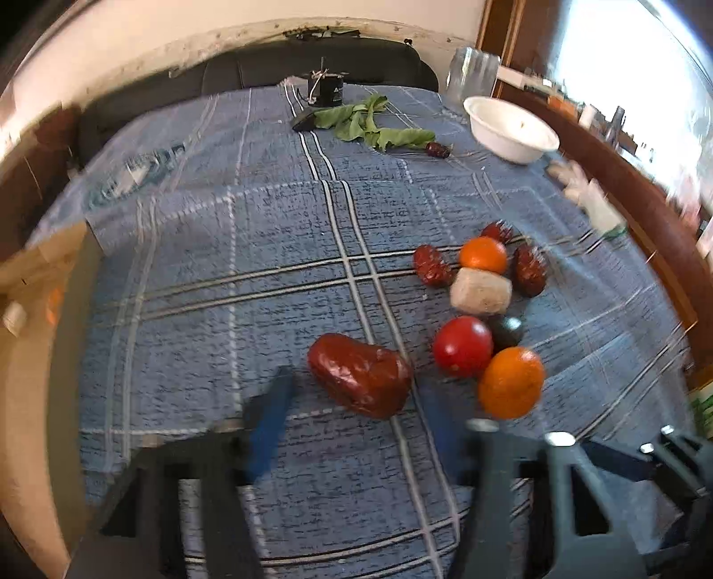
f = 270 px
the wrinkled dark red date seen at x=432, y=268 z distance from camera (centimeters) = 16
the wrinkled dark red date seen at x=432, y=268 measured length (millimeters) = 29
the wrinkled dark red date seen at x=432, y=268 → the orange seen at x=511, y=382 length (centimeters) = 8
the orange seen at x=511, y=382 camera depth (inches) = 4
